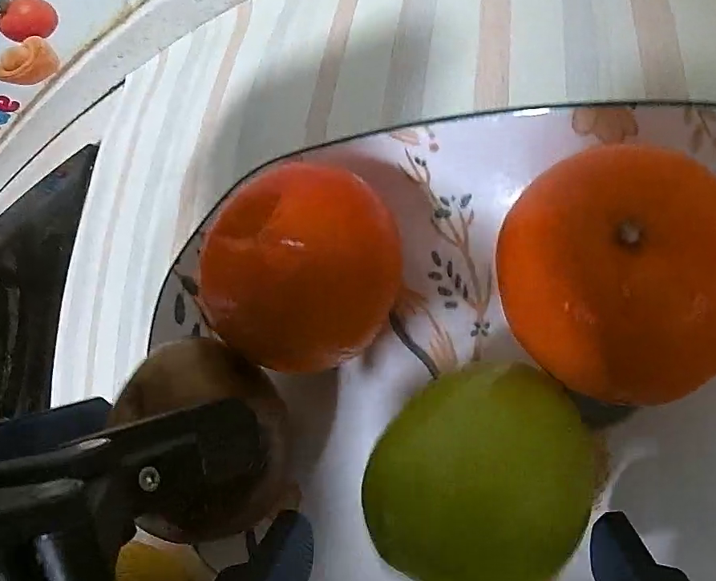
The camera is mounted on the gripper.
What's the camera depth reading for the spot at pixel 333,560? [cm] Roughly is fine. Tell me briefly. Around 15 cm.
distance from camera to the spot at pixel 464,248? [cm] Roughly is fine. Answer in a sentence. It's roughly 16 cm from the lens.
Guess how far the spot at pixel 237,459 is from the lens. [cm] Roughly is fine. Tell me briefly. Depth: 12 cm.
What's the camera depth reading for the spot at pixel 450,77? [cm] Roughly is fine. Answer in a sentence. It's roughly 19 cm from the lens.
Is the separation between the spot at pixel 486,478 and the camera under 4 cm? No
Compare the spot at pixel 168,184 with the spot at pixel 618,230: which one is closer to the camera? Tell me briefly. The spot at pixel 618,230, by the look of it.
